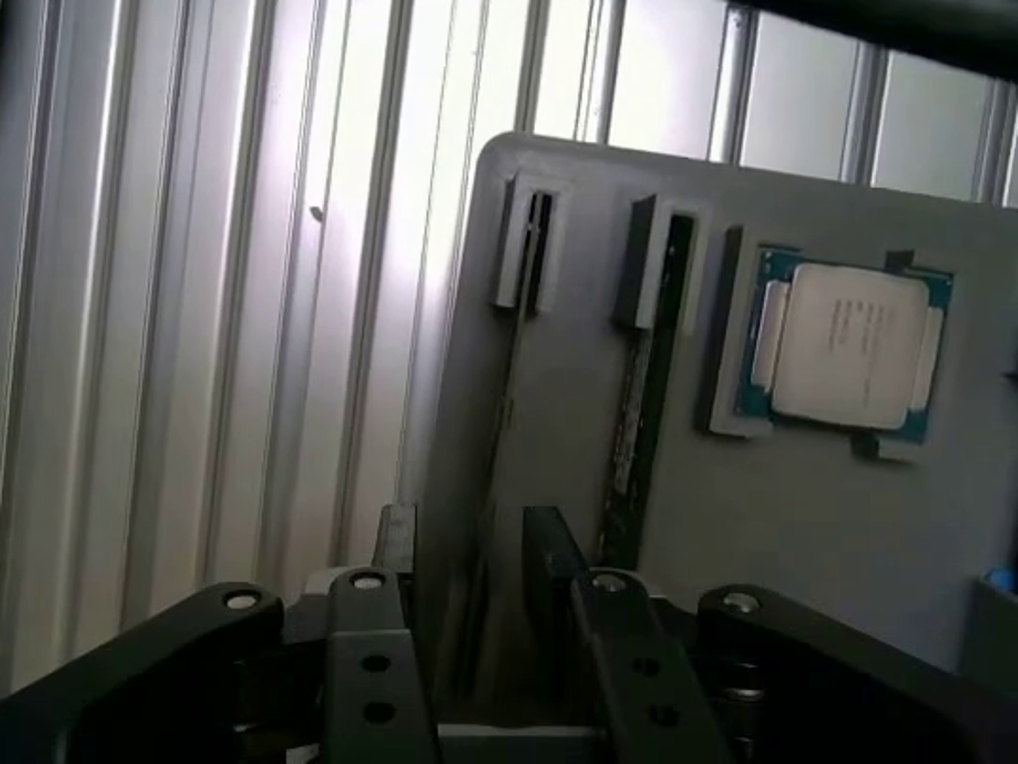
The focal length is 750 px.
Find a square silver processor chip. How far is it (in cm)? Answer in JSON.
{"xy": [852, 345], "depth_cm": 20.0}
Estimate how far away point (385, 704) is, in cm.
7.8
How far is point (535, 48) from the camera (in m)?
0.22
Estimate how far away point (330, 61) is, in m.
0.22
